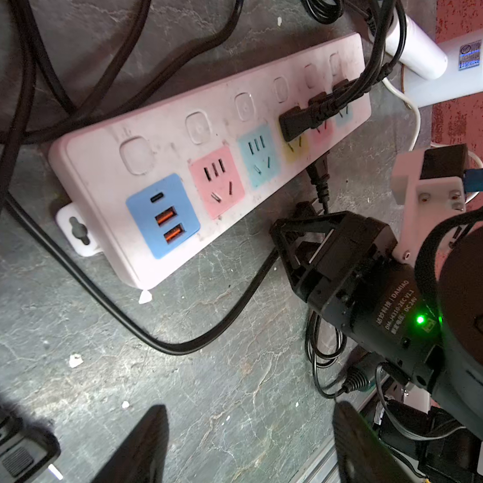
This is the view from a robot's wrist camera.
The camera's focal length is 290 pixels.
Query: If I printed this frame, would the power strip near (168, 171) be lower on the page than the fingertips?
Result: No.
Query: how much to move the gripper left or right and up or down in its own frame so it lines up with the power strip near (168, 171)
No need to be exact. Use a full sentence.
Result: To center the power strip near (168, 171) on the tool axis, the gripper moves 44 mm left and 54 mm up.
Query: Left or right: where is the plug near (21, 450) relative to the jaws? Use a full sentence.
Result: The plug near (21, 450) lies to the gripper's left.
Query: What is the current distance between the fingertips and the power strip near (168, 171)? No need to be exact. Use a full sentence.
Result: The separation between the fingertips and the power strip near (168, 171) measures 120 mm.
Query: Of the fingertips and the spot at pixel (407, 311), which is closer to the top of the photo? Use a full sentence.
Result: The spot at pixel (407, 311) is closer to the top edge than the fingertips.
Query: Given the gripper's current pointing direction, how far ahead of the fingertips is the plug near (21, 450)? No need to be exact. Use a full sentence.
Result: Depth-wise, along the approach, the plug near (21, 450) lies in front of the fingers by 19 mm.
